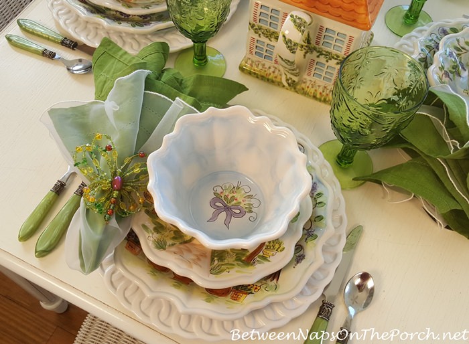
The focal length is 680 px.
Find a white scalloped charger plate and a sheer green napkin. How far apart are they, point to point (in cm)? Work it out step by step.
White scalloped charger plate: pixel (242, 320), depth: about 76.7 cm
Sheer green napkin: pixel (129, 128), depth: about 80.1 cm
Difference in the image plane: about 25.7 cm
Depth difference = 80.1 - 76.7 = 3.4 cm
Distance = sqrt(difference in the image plane^2 + depth difference^2) = sqrt(25.7^2 + 3.4^2) = 25.9 cm
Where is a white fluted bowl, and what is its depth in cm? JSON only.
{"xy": [228, 178], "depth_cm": 84.7}
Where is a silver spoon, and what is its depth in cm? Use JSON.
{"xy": [51, 55], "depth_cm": 97.9}
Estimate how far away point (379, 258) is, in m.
0.844
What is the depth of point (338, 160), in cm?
91.5
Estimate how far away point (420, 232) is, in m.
0.867
